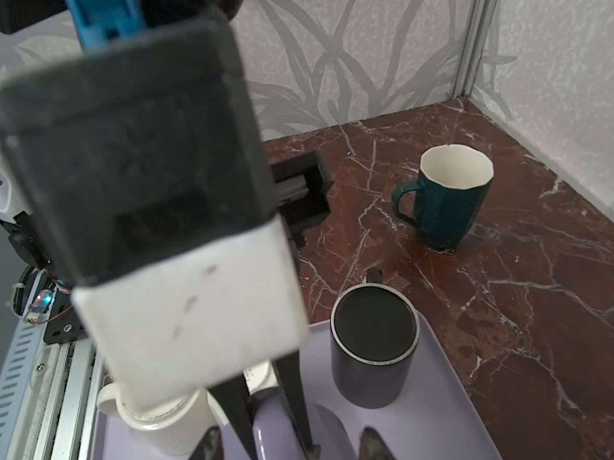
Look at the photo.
<question>As seen in the photo, which lies farther from the camera: the black mug at 372,319 or the dark green mug at 448,216?</question>
<answer>the dark green mug</answer>
<question>The black mug at 372,319 — real length? Report lengths in centimetres.</question>
<answer>roughly 17 cm</answer>
<question>I'm about to grab the black mug at 372,319. How wide is it? Report lengths in centimetres.</question>
<answer>roughly 8 cm</answer>
<question>how far the black mug at 372,319 from the dark green mug at 448,216
Report lengths in centimetres.</question>
<answer>roughly 19 cm</answer>
